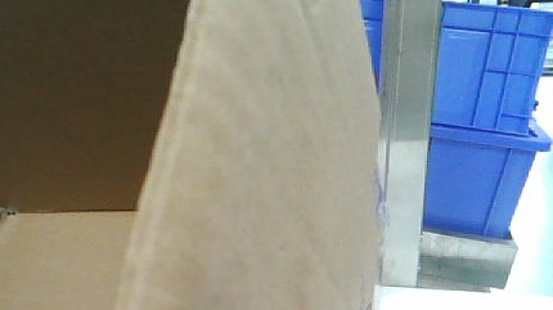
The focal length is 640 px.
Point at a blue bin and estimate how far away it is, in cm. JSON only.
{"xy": [480, 166], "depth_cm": 86.0}
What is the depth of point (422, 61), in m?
0.64
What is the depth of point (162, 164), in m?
0.08
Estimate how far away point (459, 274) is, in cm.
92.0
